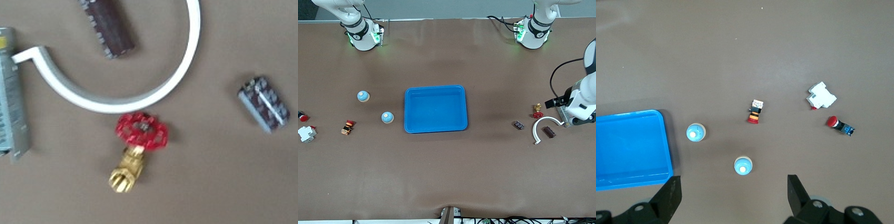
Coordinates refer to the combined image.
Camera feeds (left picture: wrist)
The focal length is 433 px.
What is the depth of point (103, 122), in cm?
44.5
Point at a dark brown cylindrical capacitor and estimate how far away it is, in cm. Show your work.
Pixel: (108, 25)
Endpoints: (94, 30), (121, 16)
Apparent size = sqrt((121 - 94)^2 + (30 - 16)^2) = 30 px
Actual size: about 2.7 cm
Distance = focal length * actual size / apparent size = 433 * 2.7 / 30 = 39.0 cm
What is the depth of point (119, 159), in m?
0.458
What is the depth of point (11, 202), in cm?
48.9
